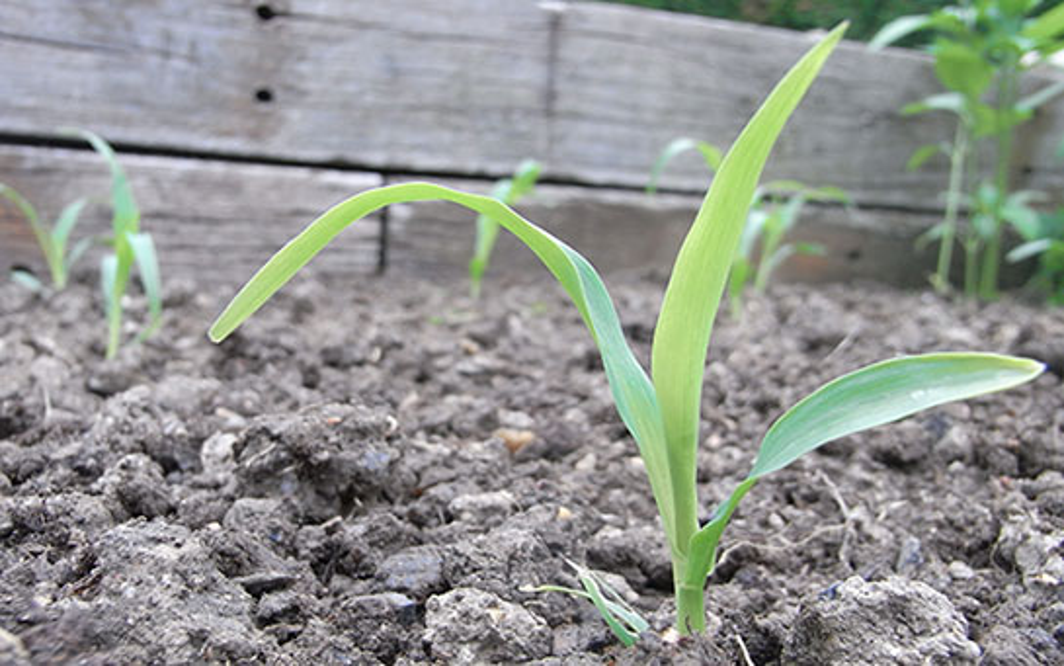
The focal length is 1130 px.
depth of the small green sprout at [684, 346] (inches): 8.7
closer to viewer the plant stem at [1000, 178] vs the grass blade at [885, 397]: grass blade
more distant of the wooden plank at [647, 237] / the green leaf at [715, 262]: wooden plank
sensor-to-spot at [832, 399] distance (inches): 8.6
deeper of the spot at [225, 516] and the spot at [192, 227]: spot at [192, 227]
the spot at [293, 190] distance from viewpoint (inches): 23.5
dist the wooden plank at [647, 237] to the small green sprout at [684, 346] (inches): 18.8
